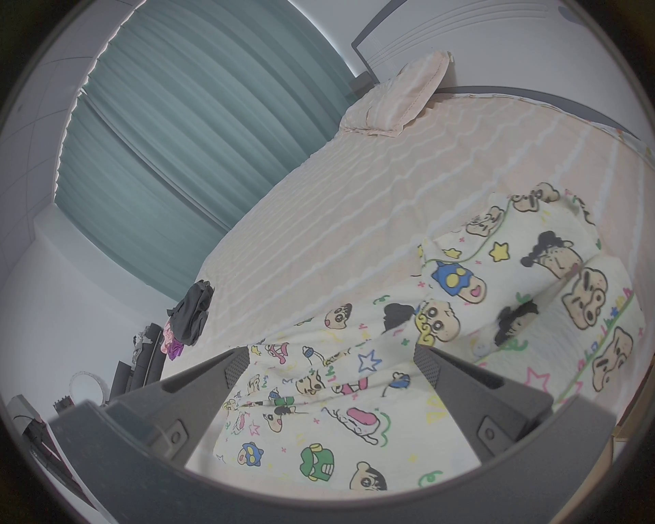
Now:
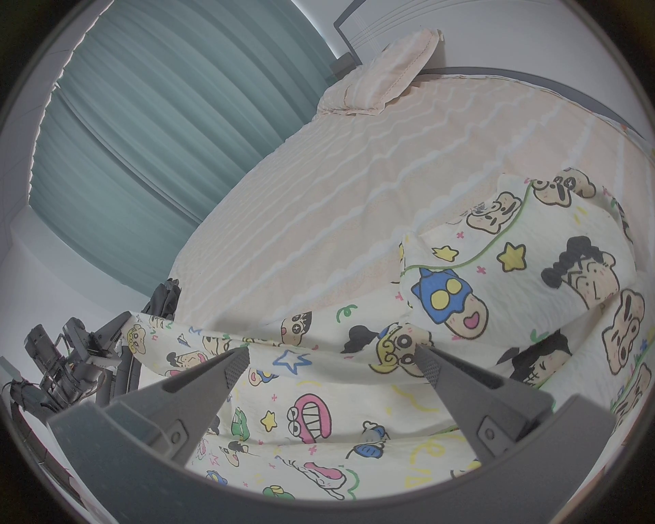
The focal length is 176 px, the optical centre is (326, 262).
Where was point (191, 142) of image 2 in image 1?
[221, 155]
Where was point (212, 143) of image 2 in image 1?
[241, 157]
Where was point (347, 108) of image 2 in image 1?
[368, 128]
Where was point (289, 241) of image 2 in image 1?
[327, 246]
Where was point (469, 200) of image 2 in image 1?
[469, 213]
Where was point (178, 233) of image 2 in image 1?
[205, 239]
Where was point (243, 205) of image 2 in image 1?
[275, 215]
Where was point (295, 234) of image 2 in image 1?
[331, 241]
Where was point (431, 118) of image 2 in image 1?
[443, 141]
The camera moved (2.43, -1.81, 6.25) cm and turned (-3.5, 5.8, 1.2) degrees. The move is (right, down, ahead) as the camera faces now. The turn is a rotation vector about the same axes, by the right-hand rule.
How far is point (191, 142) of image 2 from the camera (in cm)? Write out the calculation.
In image 1: (221, 155)
Lens distortion: too large to triangulate
Depth ≈ 95.8 cm
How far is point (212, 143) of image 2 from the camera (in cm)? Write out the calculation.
In image 1: (241, 157)
Lens distortion: too large to triangulate
Depth ≈ 102.2 cm
